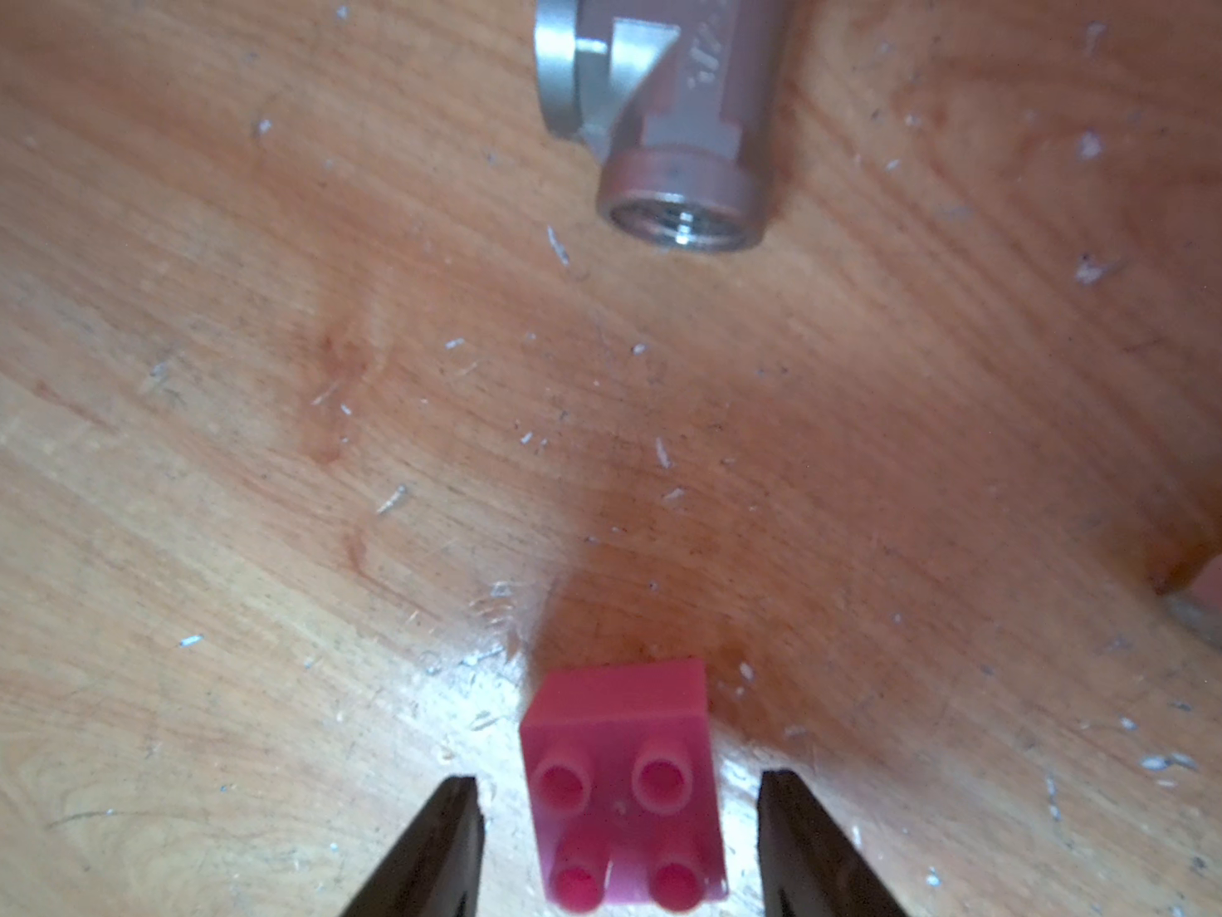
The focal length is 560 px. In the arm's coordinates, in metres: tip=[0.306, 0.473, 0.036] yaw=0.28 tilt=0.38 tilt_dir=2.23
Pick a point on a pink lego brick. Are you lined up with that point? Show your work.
Pink lego brick: at (624, 794)
Spot straight below the gripper: (623, 805)
Error right in the image ≈ 0.001 m
Error up in the image ≈ 0.006 m
Image right, in the arm's axes = (cos(yaw), sin(yaw)) = (cos(0.28), sin(0.28)) = (0.961, 0.276)
Image up, in the arm's axes = (-sin(yaw), cos(yaw)) = (-0.276, 0.961)
Move = error right · image right + error up · image up = 0.001 · (0.961, 0.276) + 0.006 · (-0.276, 0.961) = (-0.001, 0.006) m
Goal = tip + move = (0.306, 0.473) + (-0.001, 0.006) = (0.305, 0.479) m
Distance to move = √((-0.001)² + 0.006²) = 0.006 m
Lined up (within 0.02 m)? 0.006 < 0.02, so yes
